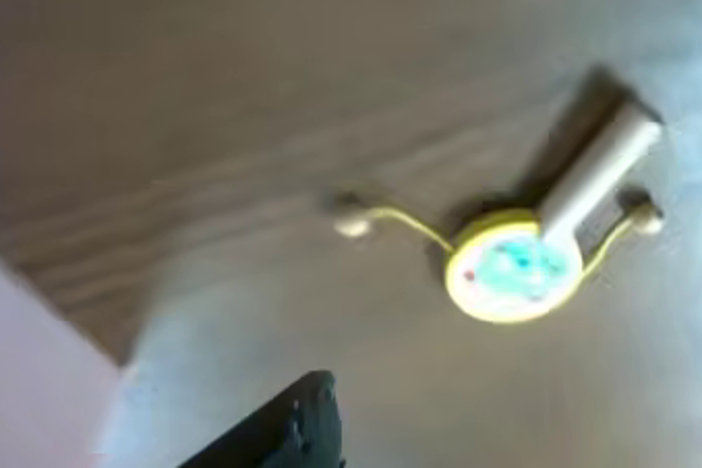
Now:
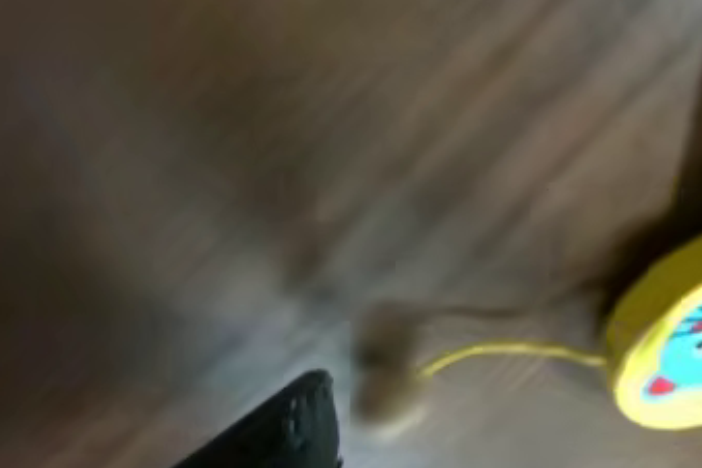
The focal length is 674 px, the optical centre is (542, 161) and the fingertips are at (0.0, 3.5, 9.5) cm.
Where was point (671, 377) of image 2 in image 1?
[476, 273]
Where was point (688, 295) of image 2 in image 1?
[499, 228]
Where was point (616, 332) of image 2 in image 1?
[460, 237]
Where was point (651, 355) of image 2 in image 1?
[472, 255]
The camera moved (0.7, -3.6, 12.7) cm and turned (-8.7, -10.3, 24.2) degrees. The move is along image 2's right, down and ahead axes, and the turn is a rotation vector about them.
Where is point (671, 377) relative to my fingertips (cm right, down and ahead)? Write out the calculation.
In image 1: (476, 273)
Lens distortion: small
Without the rotation = (476, 273) rotated by (8.7, 10.3, -24.2) degrees = (624, 164)
Parallax in y = 164 - 377 = -213 px
Pixels from centre = 164 - 161 = 3 px
Depth = (focal length * move down - pixels from centre * move ahead) / parallax = (674 * (-3.6) - 3 * 12.7) / (-213) = (-2426.4 - 38.1) / (-213) = -2464.5 / (-213) = 11.6 cm
Right of the camera = (x - centre x) * depth / focal length = (671 - 542) * 11.6 / 674 = 2.2 cm
Down from the camera = (y - centre y) * depth / focal length = (377 - 161) * 11.6 / 674 = 3.7 cm
Offset = (right, down, depth) - fingertips = (2.2, 3.7, 11.6) - (0.0, 3.5, 9.5) = (2.2, 0.2, 2.1) cm
Between the fingers? no
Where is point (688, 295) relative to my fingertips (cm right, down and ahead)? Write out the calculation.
In image 1: (499, 228)
Lens distortion: small
Without the rotation = (499, 228) rotated by (8.7, 10.3, -24.2) degrees = (627, 115)
Parallax in y = 115 - 295 = -180 px
Pixels from centre = 115 - 161 = -46 px
Depth = (focal length * move down - pixels from centre * move ahead) / parallax = (674 * (-3.6) - (-46) * 12.7) / (-180) = (-2426.4 - (-584.2)) / (-180) = -1842.2 / (-180) = 10.2 cm
Right of the camera = (x - centre x) * depth / focal length = (688 - 542) * 10.2 / 674 = 2.2 cm
Down from the camera = (y - centre y) * depth / focal length = (295 - 161) * 10.2 / 674 = 2.0 cm
Offset = (right, down, depth) - fingertips = (2.2, 2.0, 10.2) - (0.0, 3.5, 9.5) = (2.2, -1.5, 0.7) cm
Between the fingers? maybe
